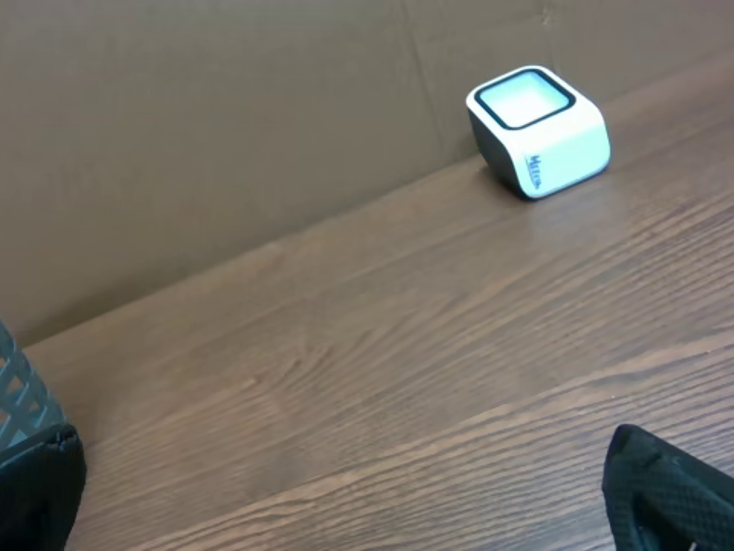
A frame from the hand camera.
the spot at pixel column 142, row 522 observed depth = 319 mm.
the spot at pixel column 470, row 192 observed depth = 545 mm.
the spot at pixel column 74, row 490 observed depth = 90 mm.
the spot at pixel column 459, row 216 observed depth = 511 mm.
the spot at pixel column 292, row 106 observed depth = 574 mm.
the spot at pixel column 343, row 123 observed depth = 591 mm.
